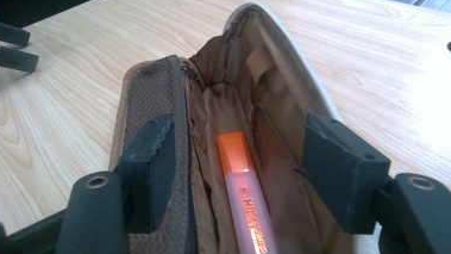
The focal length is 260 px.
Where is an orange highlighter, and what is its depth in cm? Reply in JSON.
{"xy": [250, 214], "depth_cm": 17.6}
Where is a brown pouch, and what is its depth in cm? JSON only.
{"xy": [244, 87], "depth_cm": 23.9}
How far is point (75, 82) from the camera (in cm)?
31.5
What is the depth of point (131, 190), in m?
0.071
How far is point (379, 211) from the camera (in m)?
0.070
